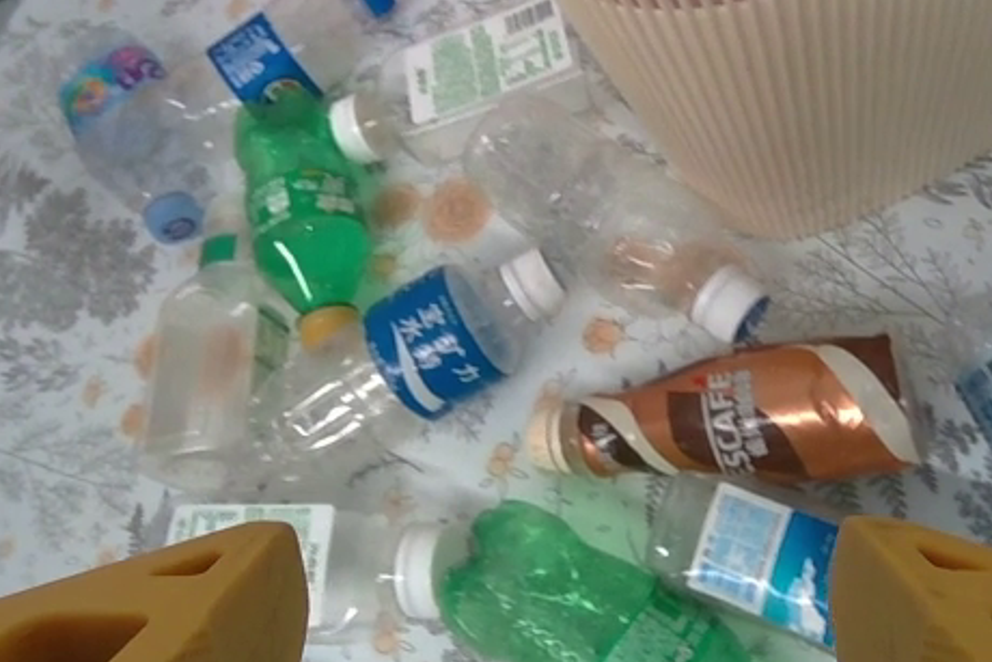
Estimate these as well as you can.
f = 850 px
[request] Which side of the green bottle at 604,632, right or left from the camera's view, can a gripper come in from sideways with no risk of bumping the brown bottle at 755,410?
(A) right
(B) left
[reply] B
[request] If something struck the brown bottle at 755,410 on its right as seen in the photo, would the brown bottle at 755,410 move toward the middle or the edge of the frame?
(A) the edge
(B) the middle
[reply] B
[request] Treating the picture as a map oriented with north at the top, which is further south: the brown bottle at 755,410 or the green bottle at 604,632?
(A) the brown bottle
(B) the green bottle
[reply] B
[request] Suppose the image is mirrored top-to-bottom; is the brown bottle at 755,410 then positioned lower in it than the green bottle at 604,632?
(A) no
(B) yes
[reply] B
